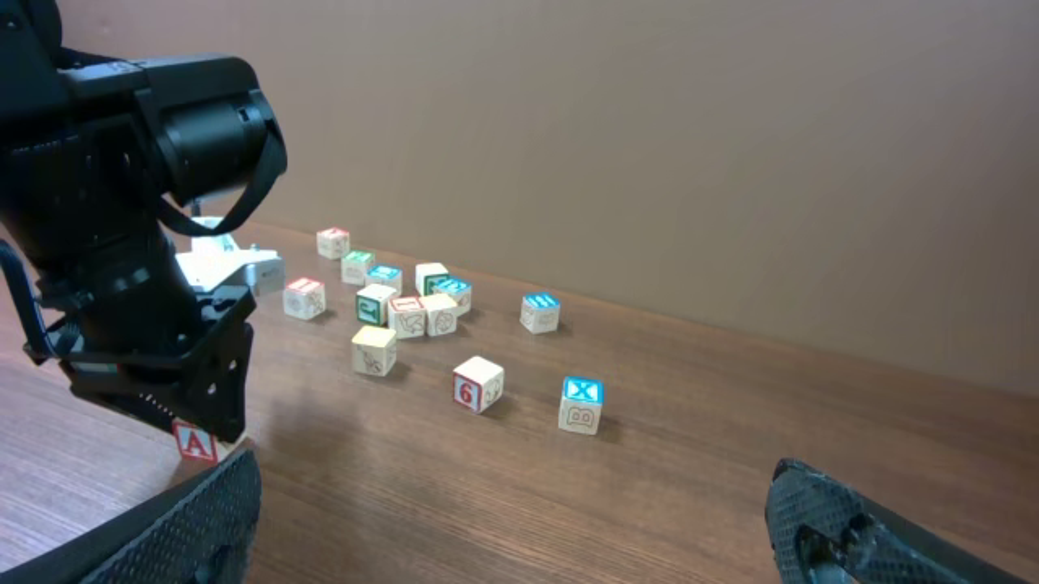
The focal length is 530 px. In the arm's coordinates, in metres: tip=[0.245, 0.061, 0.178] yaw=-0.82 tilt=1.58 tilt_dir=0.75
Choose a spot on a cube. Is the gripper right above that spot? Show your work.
Cube: pixel (478, 373)
Spot straight below the gripper: below the picture
Offset right in the picture: about -0.013 m
Offset up in the picture: about 0.278 m
Picture right, in the arm's axes = (cos(yaw), sin(yaw)) = (cos(-0.82), sin(-0.82)) = (0.682, -0.731)
Picture up, in the arm's axes = (-sin(yaw), cos(yaw)) = (0.731, 0.682)
Move = offset right * picture right + offset up * picture up = -0.013 * (0.682, -0.731) + 0.278 * (0.731, 0.682) = (0.194, 0.199) m
Target = tip + move = (0.245, 0.061) + (0.194, 0.199) = (0.439, 0.260) m
Length of the move = sqrt(0.194^2 + 0.199^2) = 0.278 m
Lined up (within 0.02 m)? 0.278 >= 0.02, so no
